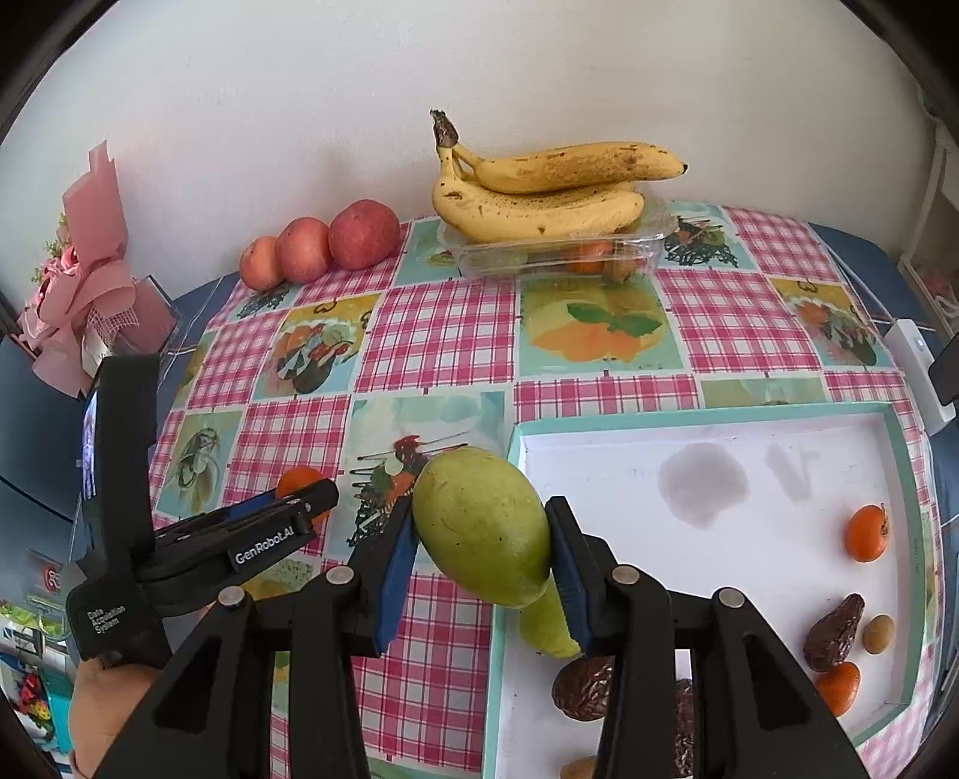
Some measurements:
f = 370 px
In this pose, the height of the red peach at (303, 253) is 59 mm.
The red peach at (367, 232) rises 53 mm from the table.
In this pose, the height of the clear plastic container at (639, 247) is 52 mm.
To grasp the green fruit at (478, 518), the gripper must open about 47 mm.
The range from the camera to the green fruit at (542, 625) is 141 mm.
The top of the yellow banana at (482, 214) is 82 mm above the table.
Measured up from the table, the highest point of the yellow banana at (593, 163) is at 89 mm.
